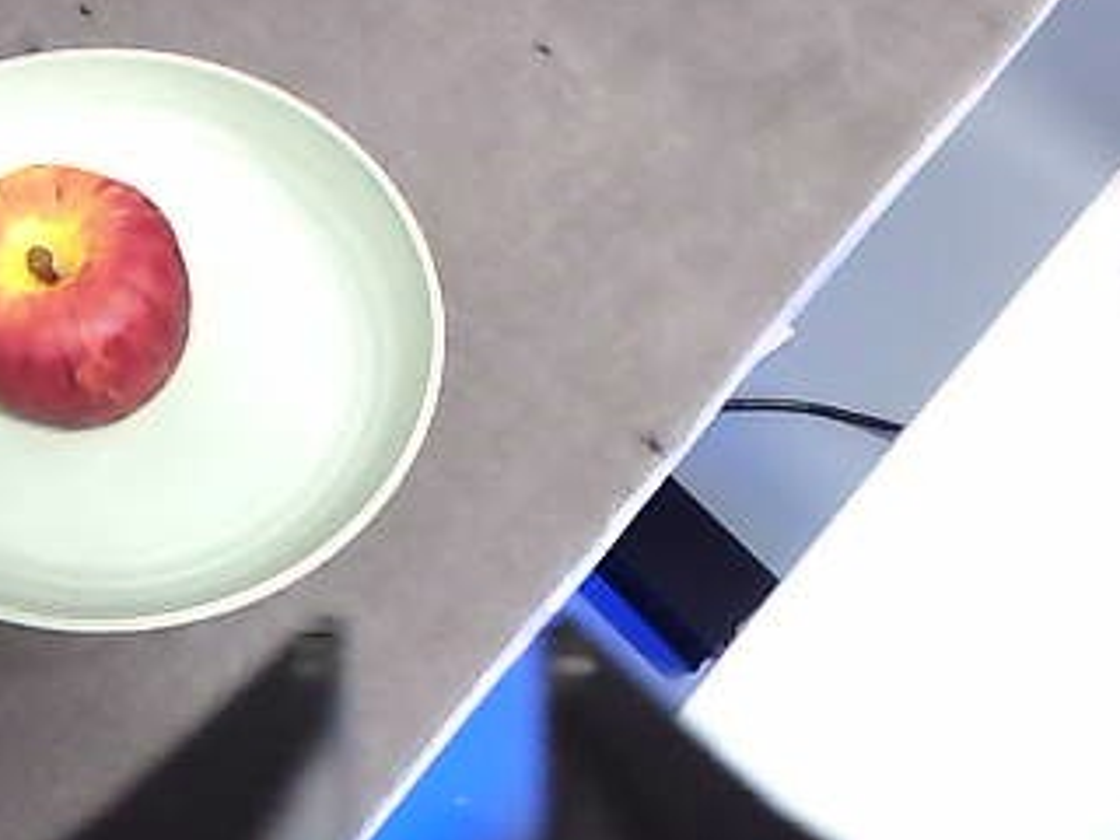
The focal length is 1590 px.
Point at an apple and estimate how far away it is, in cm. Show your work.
Location: (61, 295)
Endpoints: (63, 166), (63, 425)
Size in pixels = 425 − 166 = 259 px
True size ≈ 7.3 cm
Depth = focal length × true size / size in pixels = 1590 × 7.3 / 259 = 44.8 cm
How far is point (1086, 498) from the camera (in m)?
0.521
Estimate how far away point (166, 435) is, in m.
0.478
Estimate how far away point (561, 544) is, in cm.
48.6
